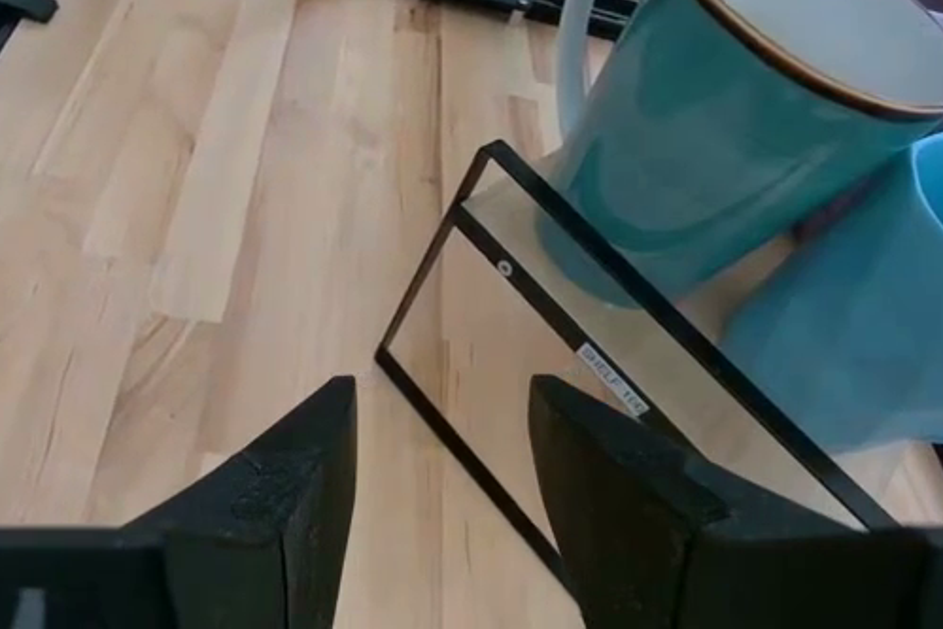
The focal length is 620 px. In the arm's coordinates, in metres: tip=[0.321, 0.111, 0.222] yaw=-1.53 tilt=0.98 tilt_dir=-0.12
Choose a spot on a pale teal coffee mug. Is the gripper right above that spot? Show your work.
Pale teal coffee mug: pixel (781, 78)
Spot straight below the gripper: (304, 598)
Error right in the image ≈ 0.094 m
Error up in the image ≈ 0.095 m
Image right, in the arm's axes = (cos(yaw), sin(yaw)) = (cos(-1.53), sin(-1.53)) = (0.041, -0.999)
Image up, in the arm's axes = (-sin(yaw), cos(yaw)) = (0.999, 0.041)
Move = error right × image right + error up × image up = 0.094 × (0.041, -0.999) + 0.095 × (0.999, 0.041) = (0.099, -0.090) m
New position = tip + move = (0.321, 0.111) + (0.099, -0.090) = (0.420, 0.021) m
Length of the move = √(0.099² + (-0.090)²) = 0.134 m
Lined up (within 0.02 m)? 0.134 ≥ 0.02, so no
